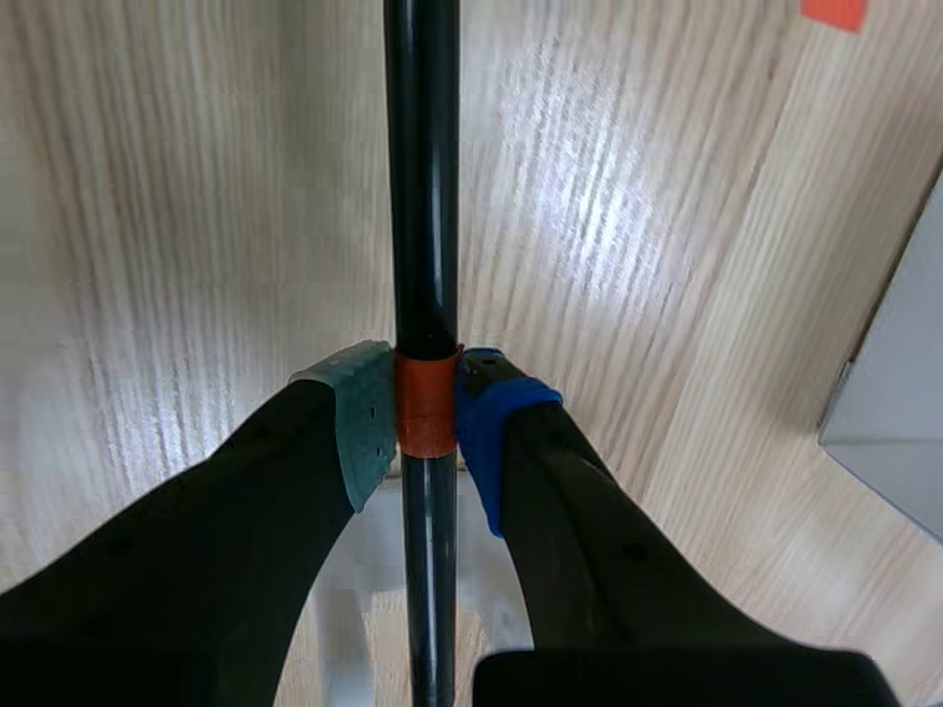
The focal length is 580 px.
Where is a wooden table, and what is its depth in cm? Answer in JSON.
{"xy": [192, 221], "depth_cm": 12.1}
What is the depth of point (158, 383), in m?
0.137
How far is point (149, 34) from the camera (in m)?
0.103
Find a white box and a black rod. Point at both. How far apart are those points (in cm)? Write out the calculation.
White box: pixel (899, 442), depth ≈ 18.9 cm
Black rod: pixel (423, 177), depth ≈ 9.0 cm
Gap across the image ≈ 15.9 cm
Depth gap = 18.9 - 9.0 = 9.9 cm
Straight-line distance = √(gap across the image² + depth gap²) = √(15.9² + 9.9²) = 18.7 cm
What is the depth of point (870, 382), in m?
0.196
